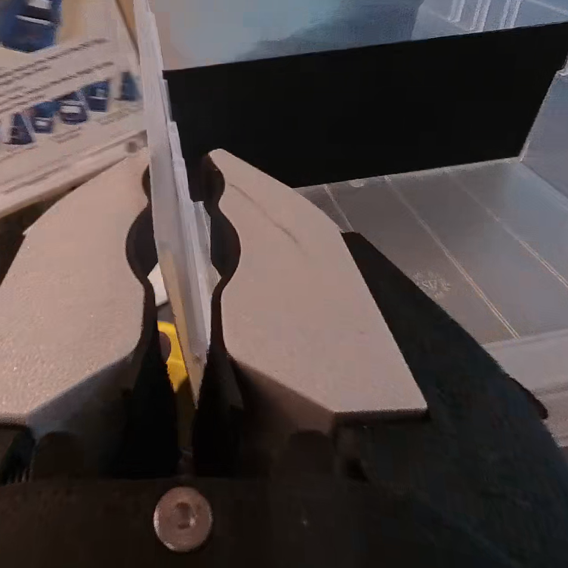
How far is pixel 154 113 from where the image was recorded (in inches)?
4.96

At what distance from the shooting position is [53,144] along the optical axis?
0.41 meters

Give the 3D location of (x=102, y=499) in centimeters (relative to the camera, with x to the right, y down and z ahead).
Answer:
(-2.0, 2.2, 5.4)

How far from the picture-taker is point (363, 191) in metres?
0.27

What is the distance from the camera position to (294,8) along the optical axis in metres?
0.31

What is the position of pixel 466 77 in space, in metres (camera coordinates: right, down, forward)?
(0.083, -0.101, 0.232)

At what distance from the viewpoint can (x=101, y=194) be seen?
9.7cm

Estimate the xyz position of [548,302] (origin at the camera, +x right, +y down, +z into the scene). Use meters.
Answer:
(0.103, 0.002, 0.228)

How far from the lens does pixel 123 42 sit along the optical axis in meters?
0.42

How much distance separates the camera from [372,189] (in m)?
0.27

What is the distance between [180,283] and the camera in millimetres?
115

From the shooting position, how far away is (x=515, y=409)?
75 millimetres
